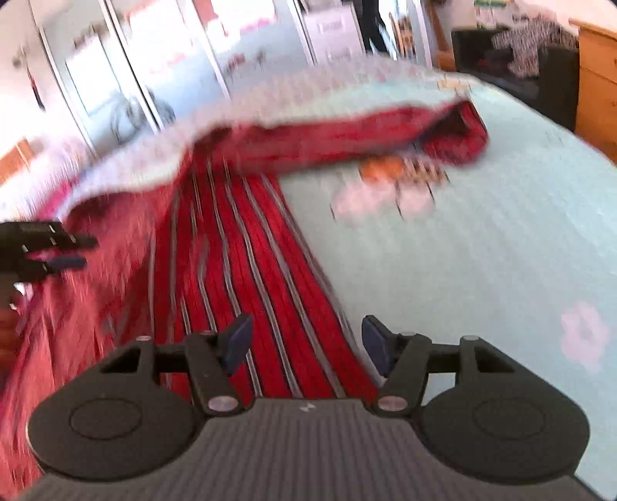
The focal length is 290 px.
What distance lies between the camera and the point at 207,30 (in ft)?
4.781

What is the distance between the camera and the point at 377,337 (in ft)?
0.334

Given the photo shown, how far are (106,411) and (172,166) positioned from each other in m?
0.596

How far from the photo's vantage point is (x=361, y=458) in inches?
1.63

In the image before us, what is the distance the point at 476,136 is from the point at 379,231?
19.0 cm

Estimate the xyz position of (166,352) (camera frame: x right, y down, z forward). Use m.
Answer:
(-0.047, 0.030, 0.079)

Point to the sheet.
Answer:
(481, 239)

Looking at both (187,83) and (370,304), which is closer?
(370,304)

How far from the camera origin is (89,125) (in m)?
1.687

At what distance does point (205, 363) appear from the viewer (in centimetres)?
7.4

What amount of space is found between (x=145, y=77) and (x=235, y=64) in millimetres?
738

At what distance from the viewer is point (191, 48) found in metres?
1.528

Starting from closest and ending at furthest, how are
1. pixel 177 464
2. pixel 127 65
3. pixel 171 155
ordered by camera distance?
pixel 177 464
pixel 171 155
pixel 127 65

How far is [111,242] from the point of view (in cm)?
36.8

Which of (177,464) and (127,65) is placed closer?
(177,464)

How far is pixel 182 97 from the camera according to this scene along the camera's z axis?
5.761 ft

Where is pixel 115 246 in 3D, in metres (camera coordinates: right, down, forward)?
(-0.296, -0.019, 0.351)

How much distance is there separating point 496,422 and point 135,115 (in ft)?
8.329
